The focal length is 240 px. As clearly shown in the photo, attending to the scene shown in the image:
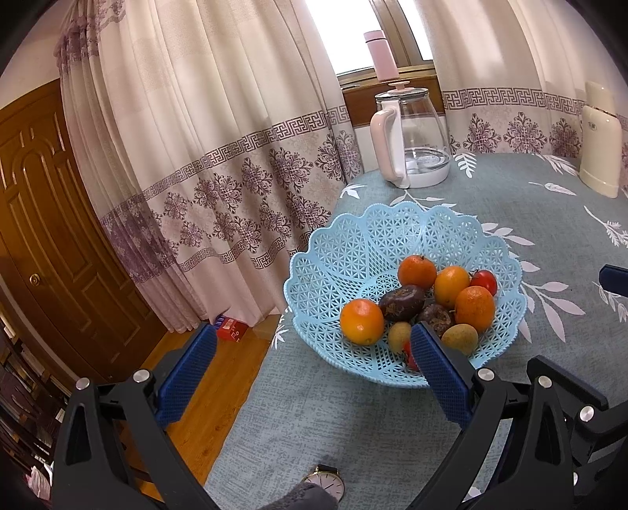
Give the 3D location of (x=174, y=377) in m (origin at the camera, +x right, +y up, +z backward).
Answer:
(-0.047, -0.042, -0.066)

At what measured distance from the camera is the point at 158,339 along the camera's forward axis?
1.43 m

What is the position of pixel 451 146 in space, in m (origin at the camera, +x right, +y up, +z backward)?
(0.367, 0.290, -0.506)

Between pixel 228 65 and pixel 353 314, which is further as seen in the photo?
pixel 228 65

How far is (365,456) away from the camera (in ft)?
0.41

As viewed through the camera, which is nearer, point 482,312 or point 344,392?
point 482,312

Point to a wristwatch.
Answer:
(324, 483)

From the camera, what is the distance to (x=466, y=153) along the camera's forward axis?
0.48m

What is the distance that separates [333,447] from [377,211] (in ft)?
0.81

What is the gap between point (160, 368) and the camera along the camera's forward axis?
0.222ft

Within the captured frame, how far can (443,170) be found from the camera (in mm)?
403

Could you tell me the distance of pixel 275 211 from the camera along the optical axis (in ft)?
2.47

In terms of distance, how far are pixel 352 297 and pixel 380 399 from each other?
0.11m

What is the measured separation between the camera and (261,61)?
19.33 inches

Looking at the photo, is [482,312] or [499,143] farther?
[499,143]

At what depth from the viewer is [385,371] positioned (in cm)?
15.6

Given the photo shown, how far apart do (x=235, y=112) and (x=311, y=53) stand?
0.28 meters

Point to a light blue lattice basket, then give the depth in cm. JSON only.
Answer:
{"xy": [353, 243], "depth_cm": 27.5}

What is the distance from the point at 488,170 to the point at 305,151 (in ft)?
1.56

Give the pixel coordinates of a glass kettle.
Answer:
(412,145)
